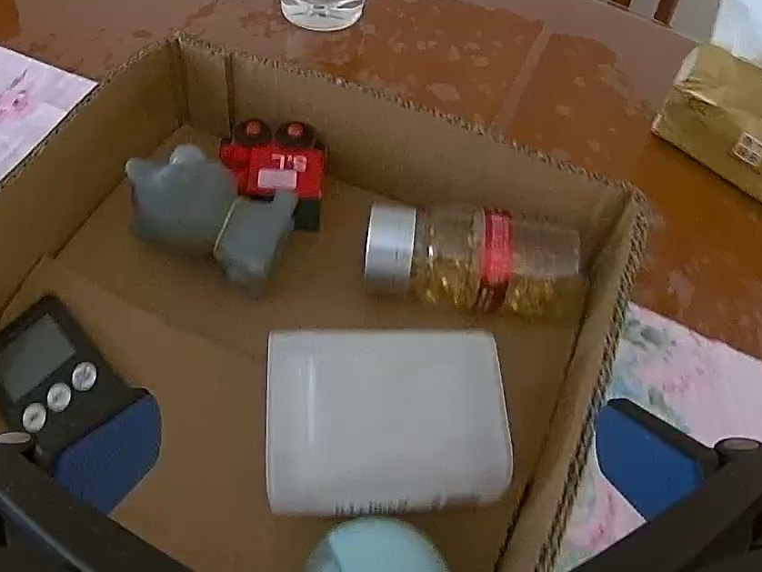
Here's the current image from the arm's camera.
Question: Would shifting the tissue pack at (757, 137) to the left, in the camera's view, reduce its clearance from the black timer at (49, 364)?
Answer: Yes.

Question: Which way, left or right, would the black timer at (49, 364) travel in the picture if someone kicked it straight away from the tissue pack at (757, 137)?
Answer: Left.

